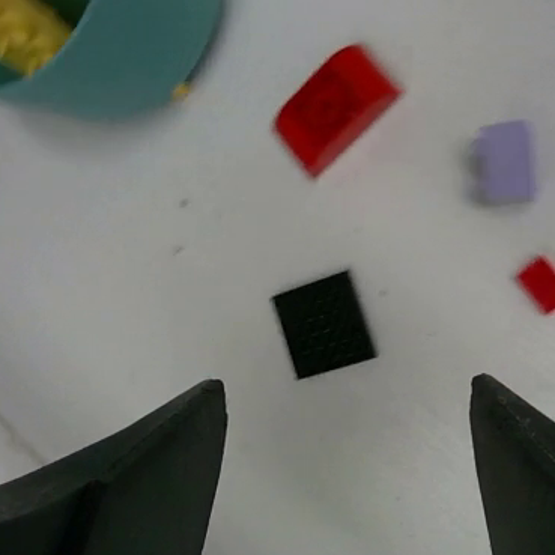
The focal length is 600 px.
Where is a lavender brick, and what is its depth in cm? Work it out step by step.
Location: (504, 145)
Edges: (503, 123), (509, 202)
Size in the image = sqrt((509 - 503)^2 + (202 - 123)^2) = 79 px
Actual size: about 3.3 cm
Depth = focal length * actual size / size in the image = 600 * 3.3 / 79 = 25.1 cm
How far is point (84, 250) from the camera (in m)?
0.36
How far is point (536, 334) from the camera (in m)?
0.28
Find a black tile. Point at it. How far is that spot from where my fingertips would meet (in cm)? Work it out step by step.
Where the fingertips would meet: pixel (347, 391), depth: about 14.9 cm
Black tile: pixel (321, 313), depth: about 31.5 cm
Ahead = object depth - fingertip depth = 31.5 - 14.9 = 16.6 cm
Right of the fingertips: about -2.0 cm
Down from the fingertips: about -2.0 cm
Distance = sqrt(ahead^2 + right^2 + down^2) = sqrt(16.6^2 + (-2.0)^2 + (-2.0)^2) = 16.8 cm
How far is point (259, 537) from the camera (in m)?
0.34
